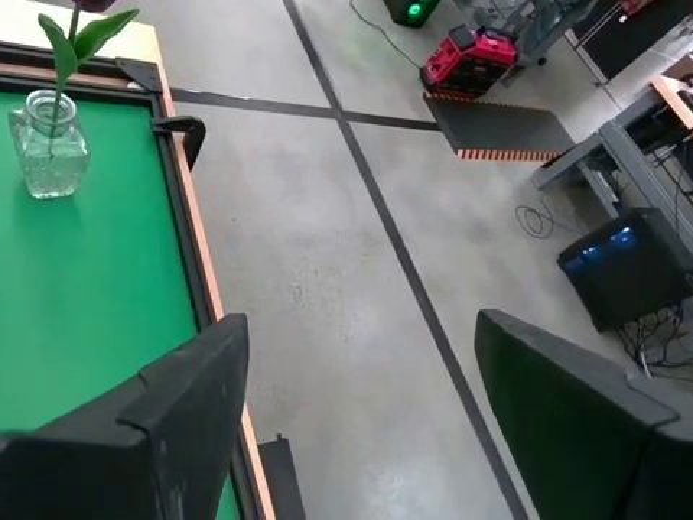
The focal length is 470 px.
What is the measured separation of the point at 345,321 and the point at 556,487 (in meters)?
1.688

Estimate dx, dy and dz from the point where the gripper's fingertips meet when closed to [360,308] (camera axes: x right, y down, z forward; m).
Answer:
(0.047, 0.168, 1.713)

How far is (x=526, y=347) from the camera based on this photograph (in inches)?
3.42

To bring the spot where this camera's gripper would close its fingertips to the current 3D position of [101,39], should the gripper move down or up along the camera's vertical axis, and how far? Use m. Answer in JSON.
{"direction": "up", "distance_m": 0.195}

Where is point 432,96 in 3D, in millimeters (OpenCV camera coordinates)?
(535, -1032, 2988)

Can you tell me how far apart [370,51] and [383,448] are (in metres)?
2.309

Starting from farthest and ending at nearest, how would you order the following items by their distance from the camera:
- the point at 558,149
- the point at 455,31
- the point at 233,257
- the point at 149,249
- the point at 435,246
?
the point at 558,149, the point at 455,31, the point at 435,246, the point at 233,257, the point at 149,249

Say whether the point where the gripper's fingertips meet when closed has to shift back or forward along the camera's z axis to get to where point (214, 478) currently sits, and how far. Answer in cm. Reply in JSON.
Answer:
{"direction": "back", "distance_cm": 2.7}

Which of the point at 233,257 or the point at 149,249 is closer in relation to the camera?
the point at 149,249

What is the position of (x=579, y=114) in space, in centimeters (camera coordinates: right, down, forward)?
(197.2, -123.4, 411.6)

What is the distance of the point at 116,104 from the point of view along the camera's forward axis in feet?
2.132

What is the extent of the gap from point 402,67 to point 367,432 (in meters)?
2.287

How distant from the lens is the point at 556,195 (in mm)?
3156

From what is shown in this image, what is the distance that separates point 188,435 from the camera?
0.070 m

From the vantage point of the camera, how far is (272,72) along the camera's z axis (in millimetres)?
2282

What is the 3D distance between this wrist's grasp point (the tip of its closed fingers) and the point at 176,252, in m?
0.526

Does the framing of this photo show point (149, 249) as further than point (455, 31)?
No

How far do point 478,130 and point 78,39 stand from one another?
2.982 meters

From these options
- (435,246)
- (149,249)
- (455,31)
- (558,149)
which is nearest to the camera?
(149,249)

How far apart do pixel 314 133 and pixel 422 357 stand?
44.55 inches

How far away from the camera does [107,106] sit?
641mm

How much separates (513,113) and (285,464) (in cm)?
325.5

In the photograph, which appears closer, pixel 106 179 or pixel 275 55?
pixel 106 179

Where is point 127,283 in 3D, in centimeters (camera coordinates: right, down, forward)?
(-25.8, 2.8, 53.3)

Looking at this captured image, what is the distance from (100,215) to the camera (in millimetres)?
555

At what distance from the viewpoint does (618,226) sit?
2500mm

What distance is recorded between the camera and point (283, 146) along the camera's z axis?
2059 mm
